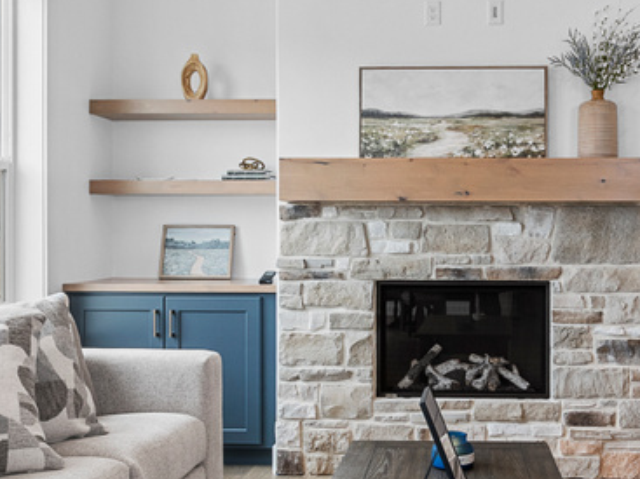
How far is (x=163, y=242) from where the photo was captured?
4.94 m

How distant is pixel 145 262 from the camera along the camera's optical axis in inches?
197

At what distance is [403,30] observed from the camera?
158 inches

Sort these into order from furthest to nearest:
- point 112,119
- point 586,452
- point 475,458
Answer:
point 112,119 → point 586,452 → point 475,458

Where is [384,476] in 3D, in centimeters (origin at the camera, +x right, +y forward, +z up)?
(18, 225, -64)

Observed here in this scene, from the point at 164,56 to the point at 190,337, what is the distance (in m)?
1.68

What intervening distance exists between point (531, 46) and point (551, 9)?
197 mm

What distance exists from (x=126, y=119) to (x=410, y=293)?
2012mm

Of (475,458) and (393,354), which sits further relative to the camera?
(393,354)

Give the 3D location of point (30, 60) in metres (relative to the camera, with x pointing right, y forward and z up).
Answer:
(-1.36, 4.36, 0.86)

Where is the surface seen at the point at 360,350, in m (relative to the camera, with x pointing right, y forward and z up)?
(0.21, 4.01, -0.54)

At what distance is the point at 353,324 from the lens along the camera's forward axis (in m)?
4.02

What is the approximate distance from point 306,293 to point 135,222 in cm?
140

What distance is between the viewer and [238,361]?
4.25 meters

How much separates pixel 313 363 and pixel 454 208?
3.28ft

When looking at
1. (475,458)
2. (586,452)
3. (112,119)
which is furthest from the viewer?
(112,119)

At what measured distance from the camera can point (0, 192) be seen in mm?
4290

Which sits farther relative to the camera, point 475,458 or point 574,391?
point 574,391

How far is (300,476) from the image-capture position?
13.2ft

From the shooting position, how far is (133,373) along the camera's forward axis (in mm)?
3014

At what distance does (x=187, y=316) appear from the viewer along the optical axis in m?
4.32

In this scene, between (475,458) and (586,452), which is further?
(586,452)

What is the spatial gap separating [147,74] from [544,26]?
232 cm
